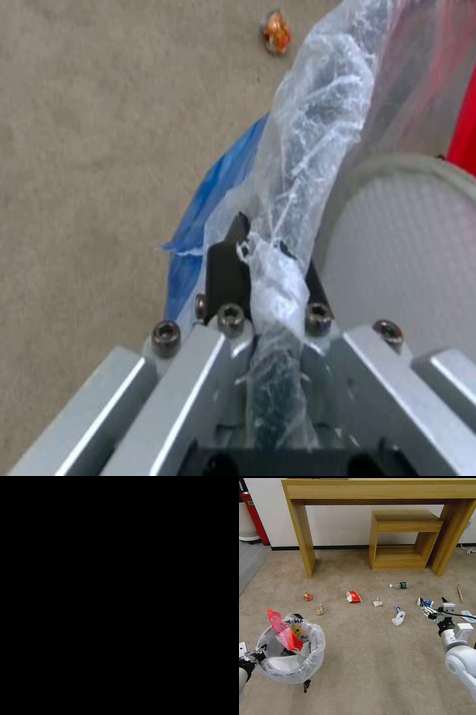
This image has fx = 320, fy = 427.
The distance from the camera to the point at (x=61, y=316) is 16.2 inches.
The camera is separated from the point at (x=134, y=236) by 18.9 inches.
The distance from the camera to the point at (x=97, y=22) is 24.8 inches.
